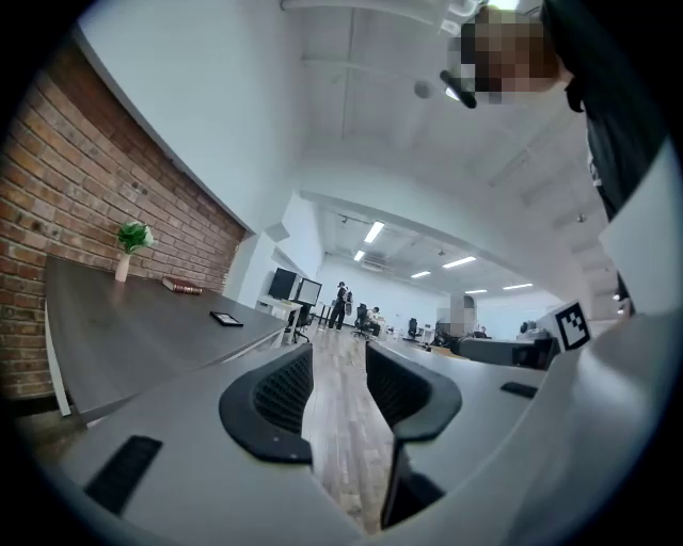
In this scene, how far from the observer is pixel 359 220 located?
3.88m

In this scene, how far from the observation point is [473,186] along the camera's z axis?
194.1 cm

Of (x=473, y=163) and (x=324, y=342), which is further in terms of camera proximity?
(x=324, y=342)

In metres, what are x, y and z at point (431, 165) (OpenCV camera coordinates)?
(1.355, -1.508, 1.950)

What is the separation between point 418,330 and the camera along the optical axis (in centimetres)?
480.9

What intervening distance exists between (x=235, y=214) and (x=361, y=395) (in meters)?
2.36

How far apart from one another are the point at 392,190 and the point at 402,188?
0.16 m

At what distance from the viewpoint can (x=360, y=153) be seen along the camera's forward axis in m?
1.92

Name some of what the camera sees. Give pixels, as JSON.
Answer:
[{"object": "wall", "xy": [65, 182]}]

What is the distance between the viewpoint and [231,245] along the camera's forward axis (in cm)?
139.2

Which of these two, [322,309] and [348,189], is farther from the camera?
[322,309]

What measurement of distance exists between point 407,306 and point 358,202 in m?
4.17

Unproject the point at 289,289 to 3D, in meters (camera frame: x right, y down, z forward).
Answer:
(-0.791, 0.344, 2.481)

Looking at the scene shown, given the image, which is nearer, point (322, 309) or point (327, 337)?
point (327, 337)

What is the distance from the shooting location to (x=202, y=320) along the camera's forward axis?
1.826 feet

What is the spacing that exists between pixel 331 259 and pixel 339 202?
3388 millimetres

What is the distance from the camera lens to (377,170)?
1886 millimetres

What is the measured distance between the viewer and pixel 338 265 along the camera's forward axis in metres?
5.18
